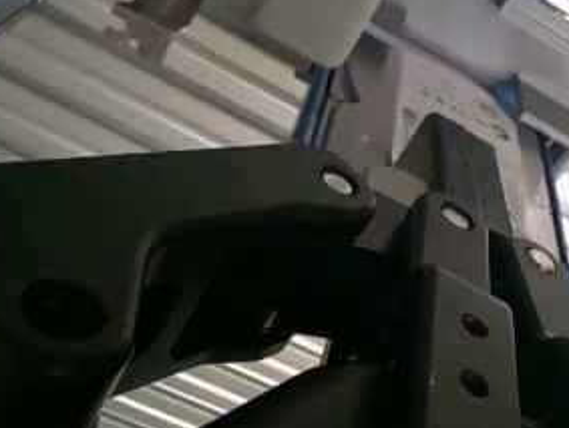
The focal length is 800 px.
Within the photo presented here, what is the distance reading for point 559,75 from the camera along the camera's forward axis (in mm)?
351

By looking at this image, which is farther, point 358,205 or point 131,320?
point 358,205

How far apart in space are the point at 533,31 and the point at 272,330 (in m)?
0.267

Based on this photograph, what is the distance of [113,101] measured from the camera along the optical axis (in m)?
0.408

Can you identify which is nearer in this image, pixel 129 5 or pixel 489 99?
pixel 129 5

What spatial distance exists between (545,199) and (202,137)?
18.3 centimetres

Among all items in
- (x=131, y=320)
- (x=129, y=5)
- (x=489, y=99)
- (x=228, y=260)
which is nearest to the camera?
(x=131, y=320)

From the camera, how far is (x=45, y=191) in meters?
0.087

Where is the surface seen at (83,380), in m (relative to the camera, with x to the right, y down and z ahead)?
(-0.016, 0.014, 0.071)

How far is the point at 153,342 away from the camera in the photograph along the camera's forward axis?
9.6cm

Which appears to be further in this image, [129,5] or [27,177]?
[129,5]

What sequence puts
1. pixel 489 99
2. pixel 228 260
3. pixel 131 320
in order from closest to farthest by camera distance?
1. pixel 131 320
2. pixel 228 260
3. pixel 489 99

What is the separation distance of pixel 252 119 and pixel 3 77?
12.1cm

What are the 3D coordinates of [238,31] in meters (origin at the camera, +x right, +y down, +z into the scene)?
(-0.021, -0.085, 0.375)

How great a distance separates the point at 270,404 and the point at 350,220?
0.034 m

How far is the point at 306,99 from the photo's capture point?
0.280 m

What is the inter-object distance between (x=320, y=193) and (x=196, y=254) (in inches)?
0.80

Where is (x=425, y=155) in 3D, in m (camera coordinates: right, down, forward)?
(0.026, -0.011, 0.146)

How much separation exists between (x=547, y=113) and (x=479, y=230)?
24.3 centimetres

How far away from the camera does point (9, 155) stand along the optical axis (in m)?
0.436

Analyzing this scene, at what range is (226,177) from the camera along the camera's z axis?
3.97 inches

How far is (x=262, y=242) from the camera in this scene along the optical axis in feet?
0.327

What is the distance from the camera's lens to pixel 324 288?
0.111 m
